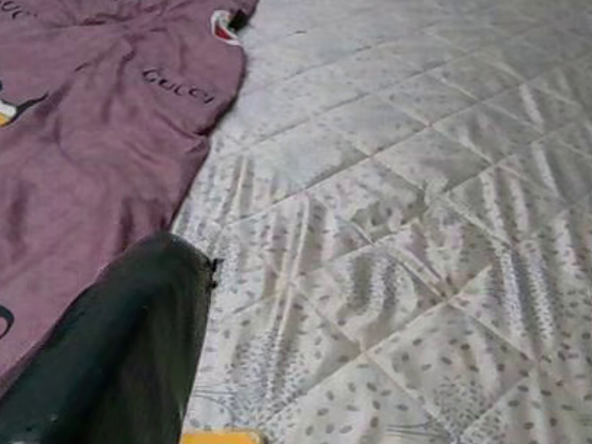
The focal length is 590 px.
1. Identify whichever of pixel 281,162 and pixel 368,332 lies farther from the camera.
The more distant is pixel 281,162.
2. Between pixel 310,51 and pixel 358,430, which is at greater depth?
I'd go with pixel 310,51.
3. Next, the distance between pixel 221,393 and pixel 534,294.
My estimate is 27.9cm.
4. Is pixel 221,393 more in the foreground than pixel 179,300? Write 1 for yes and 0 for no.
0
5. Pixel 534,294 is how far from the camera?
I'd estimate 50.6cm.
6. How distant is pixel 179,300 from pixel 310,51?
Roughly 79.3cm.
